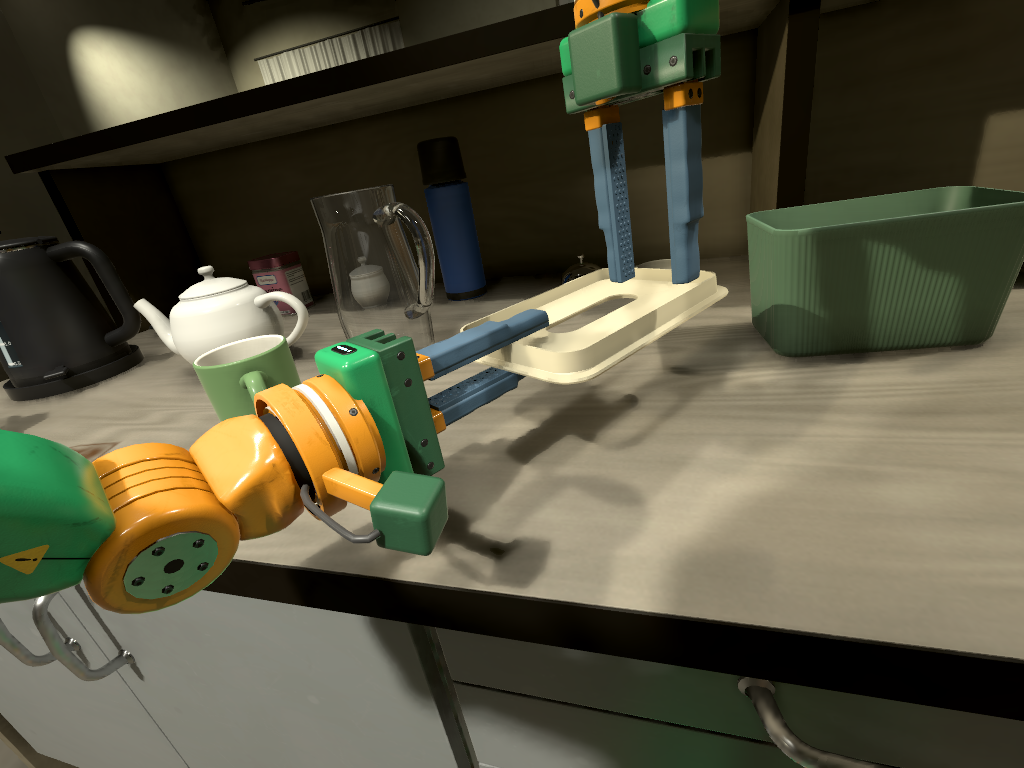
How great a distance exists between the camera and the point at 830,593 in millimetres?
237

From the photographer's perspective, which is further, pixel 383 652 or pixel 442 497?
pixel 383 652

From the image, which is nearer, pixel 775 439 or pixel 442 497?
pixel 442 497

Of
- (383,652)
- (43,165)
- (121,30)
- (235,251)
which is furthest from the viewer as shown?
(121,30)

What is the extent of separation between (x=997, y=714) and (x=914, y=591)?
52 mm

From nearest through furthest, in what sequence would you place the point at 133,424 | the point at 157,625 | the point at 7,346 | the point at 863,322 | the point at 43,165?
1. the point at 863,322
2. the point at 157,625
3. the point at 133,424
4. the point at 7,346
5. the point at 43,165

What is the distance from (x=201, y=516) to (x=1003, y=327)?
653 mm

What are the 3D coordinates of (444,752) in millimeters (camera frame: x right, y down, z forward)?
(-62, 339, 448)

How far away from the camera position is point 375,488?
0.664ft

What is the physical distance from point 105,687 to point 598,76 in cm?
87.2

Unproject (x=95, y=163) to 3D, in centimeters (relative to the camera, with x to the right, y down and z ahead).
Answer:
(-80.8, -42.8, 94.5)

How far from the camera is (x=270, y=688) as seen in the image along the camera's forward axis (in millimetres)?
491

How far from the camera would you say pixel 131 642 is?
538mm

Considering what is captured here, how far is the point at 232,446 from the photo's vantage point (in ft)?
0.701

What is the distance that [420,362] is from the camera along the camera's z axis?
26.5 centimetres

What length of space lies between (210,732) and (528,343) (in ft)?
2.097

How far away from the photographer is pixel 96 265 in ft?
2.411

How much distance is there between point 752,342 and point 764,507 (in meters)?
0.272

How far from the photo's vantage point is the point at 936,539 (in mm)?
256

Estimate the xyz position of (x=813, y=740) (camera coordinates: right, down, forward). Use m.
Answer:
(0.189, 0.224, 0.306)

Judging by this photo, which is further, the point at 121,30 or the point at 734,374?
the point at 121,30

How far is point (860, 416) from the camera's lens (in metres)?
0.367

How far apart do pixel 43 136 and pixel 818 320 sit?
2038mm
